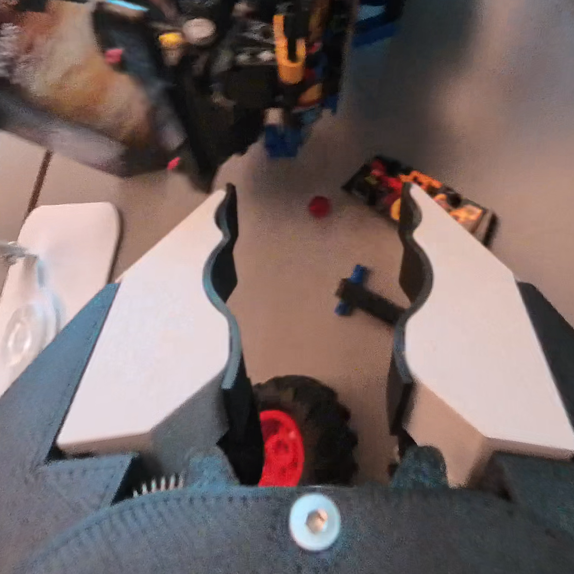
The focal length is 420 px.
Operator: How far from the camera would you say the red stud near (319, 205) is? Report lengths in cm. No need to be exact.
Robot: About 20 cm
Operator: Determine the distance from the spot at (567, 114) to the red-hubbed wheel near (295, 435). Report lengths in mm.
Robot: About 157 mm
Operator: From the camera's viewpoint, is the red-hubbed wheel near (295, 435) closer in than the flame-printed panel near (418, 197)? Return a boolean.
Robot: False
